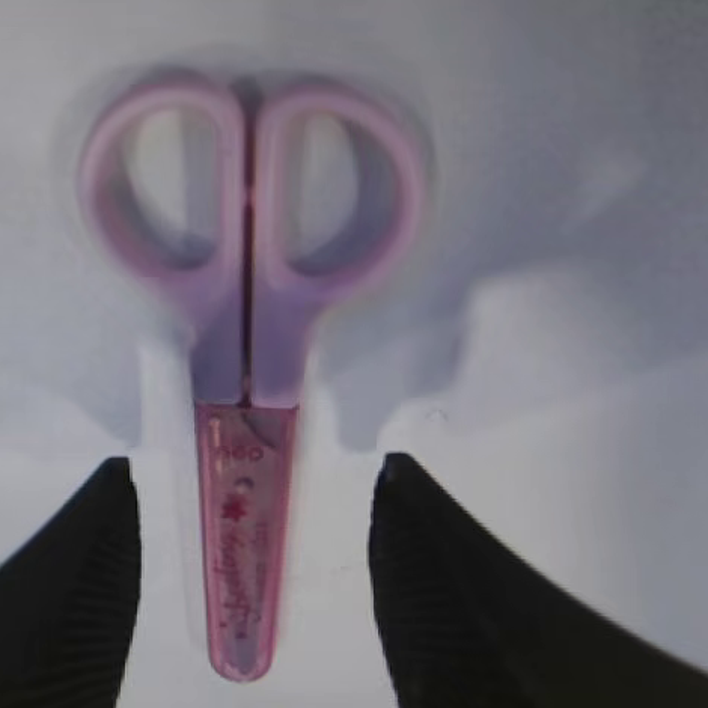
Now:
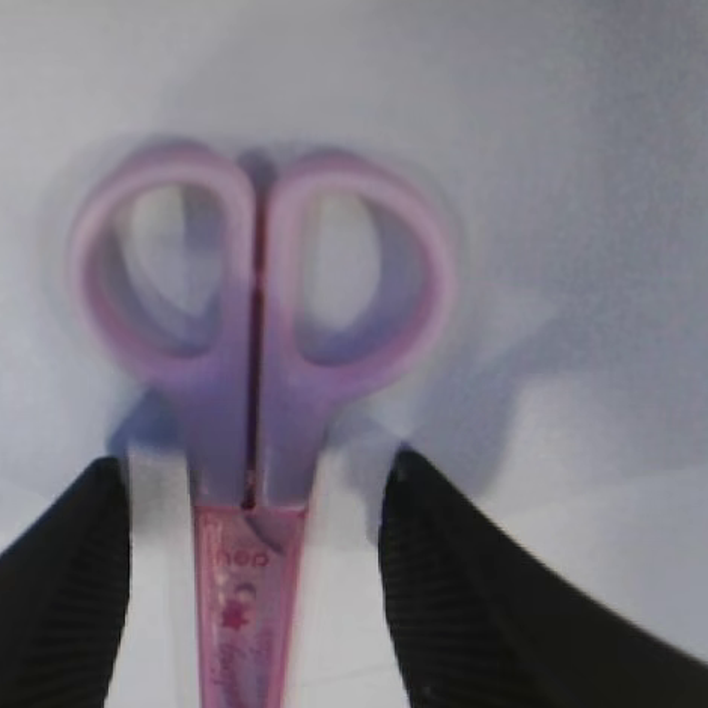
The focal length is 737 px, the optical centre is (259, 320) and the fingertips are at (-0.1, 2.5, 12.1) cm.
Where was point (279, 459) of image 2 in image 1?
[270, 363]
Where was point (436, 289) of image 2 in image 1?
[407, 203]
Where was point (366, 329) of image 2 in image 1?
[347, 240]
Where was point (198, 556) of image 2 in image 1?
[200, 452]
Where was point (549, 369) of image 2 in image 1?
[511, 275]
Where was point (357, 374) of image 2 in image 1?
[339, 282]
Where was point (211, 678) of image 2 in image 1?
[214, 567]
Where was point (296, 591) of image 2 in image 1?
[289, 482]
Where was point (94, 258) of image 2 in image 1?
[102, 179]
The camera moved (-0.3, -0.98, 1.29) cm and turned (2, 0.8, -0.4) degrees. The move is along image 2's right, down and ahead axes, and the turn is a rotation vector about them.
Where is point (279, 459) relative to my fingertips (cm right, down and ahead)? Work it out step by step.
Match in image 1: (270, 363)
Lens distortion: small
With the camera's turn undone = (270, 363) rotated by (-2, -0.8, 0.4) degrees = (259, 389)
Disparity in y = 389 - 459 = -70 px
Pixels from centre = 389 - 320 = 69 px
Depth = (focal length * move down - pixels from centre * move ahead) / disparity = (737 * (-0.98) - 69 * 1.29) / (-70) = (-722.26 - 89.01) / (-70) = -811.27 / (-70) = 11.6 cm
Right of the camera = (x - centre x) * depth / focal length = (279 - 259) * 11.6 / 737 = 0.3 cm
Down from the camera = (y - centre y) * depth / focal length = (459 - 320) * 11.6 / 737 = 2.2 cm
From the fingertips = (right, down, depth) - fingertips = (0.3, 2.2, 11.6) - (-0.1, 2.5, 12.1) = (0.4, -0.3, -0.5) cm
If I closed now, would that point be between the fingertips? yes
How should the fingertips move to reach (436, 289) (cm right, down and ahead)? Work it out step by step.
Match in image 1: (407, 203)
Lens distortion: small
With the camera's turn undone = (407, 203) rotated by (-2, -0.8, 0.4) degrees = (396, 231)
Disparity in y = 231 - 289 = -58 px
Pixels from centre = 231 - 320 = -89 px
Depth = (focal length * move down - pixels from centre * move ahead) / disparity = (737 * (-0.98) - (-89) * 1.29) / (-58) = (-722.26 - (-114.81)) / (-58) = -607.45 / (-58) = 10.5 cm
Right of the camera = (x - centre x) * depth / focal length = (436 - 259) * 10.5 / 737 = 2.5 cm
Down from the camera = (y - centre y) * depth / focal length = (289 - 320) * 10.5 / 737 = -0.4 cm
From the fingertips = (right, down, depth) - fingertips = (2.5, -0.4, 10.5) - (-0.1, 2.5, 12.1) = (2.6, -2.9, -1.6) cm
If I closed now, would that point be between the fingertips? no
